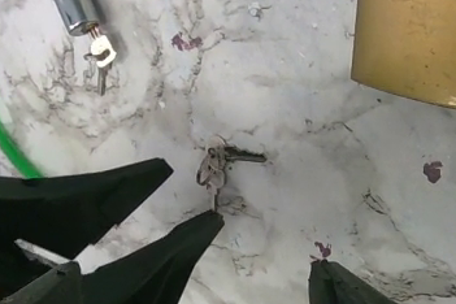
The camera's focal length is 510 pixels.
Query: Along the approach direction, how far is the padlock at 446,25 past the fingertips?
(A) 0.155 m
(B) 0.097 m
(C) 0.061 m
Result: C
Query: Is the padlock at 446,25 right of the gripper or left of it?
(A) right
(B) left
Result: A
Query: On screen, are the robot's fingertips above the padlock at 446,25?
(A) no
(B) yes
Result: A
